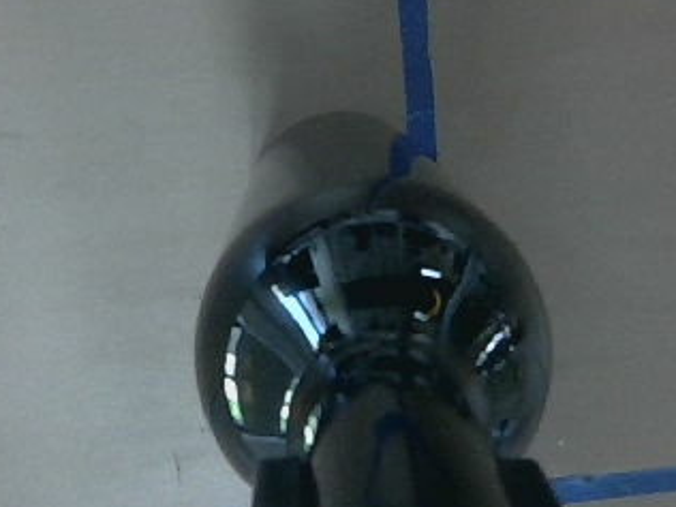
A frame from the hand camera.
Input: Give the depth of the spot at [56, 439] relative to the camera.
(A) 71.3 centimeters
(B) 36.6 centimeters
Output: B
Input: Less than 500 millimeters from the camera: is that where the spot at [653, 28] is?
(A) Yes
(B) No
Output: A
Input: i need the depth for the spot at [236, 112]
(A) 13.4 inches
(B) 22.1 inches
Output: A
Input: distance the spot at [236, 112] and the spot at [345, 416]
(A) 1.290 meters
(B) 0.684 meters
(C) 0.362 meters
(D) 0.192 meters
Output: D
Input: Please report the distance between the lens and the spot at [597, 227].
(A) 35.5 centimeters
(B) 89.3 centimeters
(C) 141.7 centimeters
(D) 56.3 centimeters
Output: A
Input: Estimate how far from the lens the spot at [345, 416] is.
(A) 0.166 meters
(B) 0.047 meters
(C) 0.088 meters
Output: A
